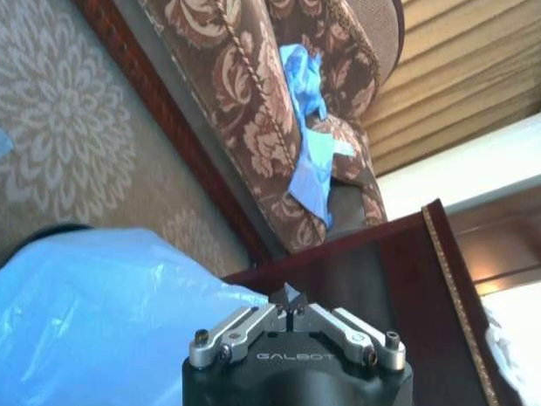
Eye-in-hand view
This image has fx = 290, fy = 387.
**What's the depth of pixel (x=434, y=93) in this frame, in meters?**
The camera is 2.68 m from pixel (x=434, y=93).

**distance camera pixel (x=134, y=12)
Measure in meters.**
Roughly 0.74 m.

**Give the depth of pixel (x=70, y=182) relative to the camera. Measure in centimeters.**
Depth: 69 cm.

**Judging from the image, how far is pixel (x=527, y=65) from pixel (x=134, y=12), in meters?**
They're about 3.25 m apart.

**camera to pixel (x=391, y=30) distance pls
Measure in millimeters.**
1755 mm, roughly.

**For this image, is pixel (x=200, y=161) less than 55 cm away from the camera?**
No.

